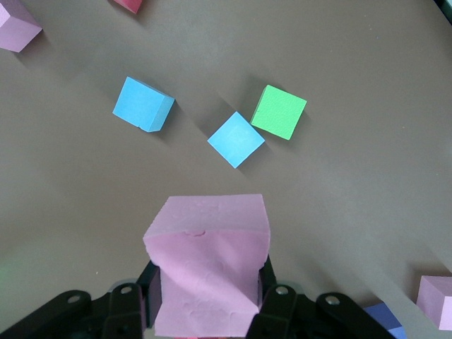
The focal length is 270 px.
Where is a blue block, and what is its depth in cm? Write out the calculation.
Pixel: (143, 106)
Endpoints: (119, 95), (166, 117)
Apparent span = √((166 - 119)² + (117 - 95)²) = 52 px
Real span ≈ 7.7 cm
Distance = focal length × real span / apparent span = 270 × 7.7 / 52 = 40.0 cm
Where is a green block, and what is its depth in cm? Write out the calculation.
Pixel: (278, 111)
Endpoints: (257, 103), (297, 120)
Apparent span = √((297 - 257)² + (120 - 103)²) = 43 px
Real span ≈ 6.1 cm
Distance = focal length × real span / apparent span = 270 × 6.1 / 43 = 38.3 cm
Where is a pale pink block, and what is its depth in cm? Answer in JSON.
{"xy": [435, 289], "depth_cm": 45.7}
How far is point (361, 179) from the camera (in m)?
0.462
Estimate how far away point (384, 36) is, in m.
0.414
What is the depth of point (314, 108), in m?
0.442
